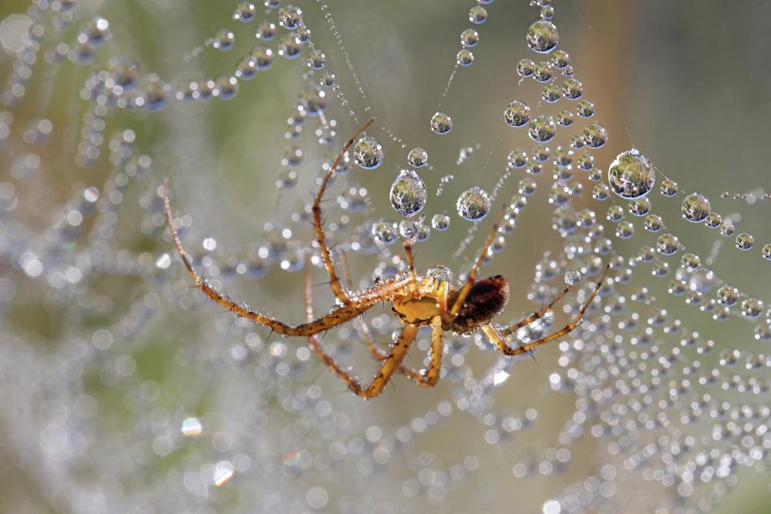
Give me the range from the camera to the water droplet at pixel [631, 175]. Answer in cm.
4.2 centimetres
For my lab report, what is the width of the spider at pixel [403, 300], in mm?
13 millimetres
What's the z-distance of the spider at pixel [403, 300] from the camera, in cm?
4.7 centimetres
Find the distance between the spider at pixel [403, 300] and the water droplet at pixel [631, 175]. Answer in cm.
1.2 centimetres
